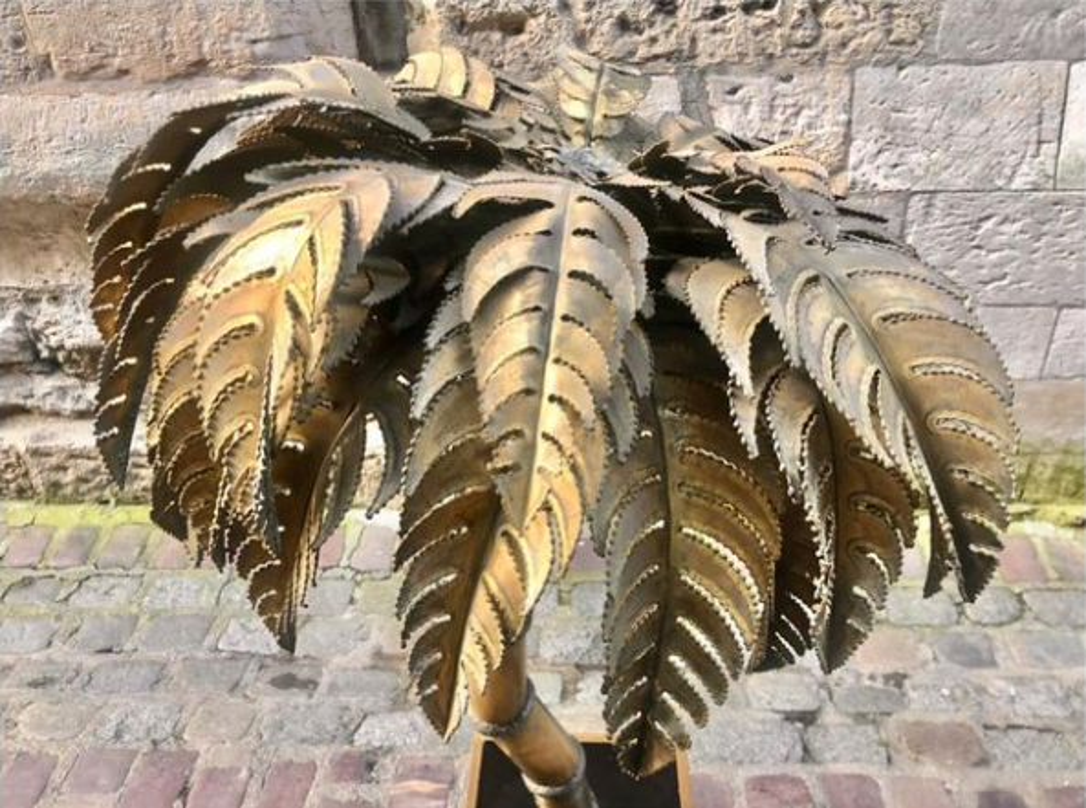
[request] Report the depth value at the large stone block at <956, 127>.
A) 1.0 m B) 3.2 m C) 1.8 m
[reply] B)
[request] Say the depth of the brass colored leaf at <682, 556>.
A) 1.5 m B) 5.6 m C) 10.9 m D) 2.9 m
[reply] A)
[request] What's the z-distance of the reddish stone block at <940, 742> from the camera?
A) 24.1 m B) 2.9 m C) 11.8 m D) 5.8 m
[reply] B)
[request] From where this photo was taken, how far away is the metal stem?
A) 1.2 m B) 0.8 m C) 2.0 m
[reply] C)
